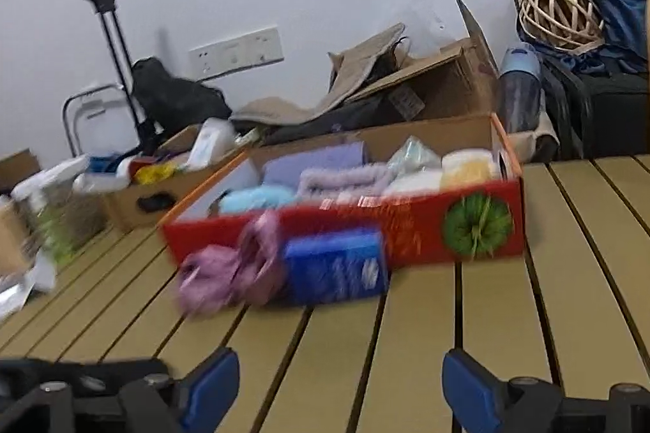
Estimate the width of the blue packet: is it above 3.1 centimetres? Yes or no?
yes
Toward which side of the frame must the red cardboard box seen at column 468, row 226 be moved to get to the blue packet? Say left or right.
left
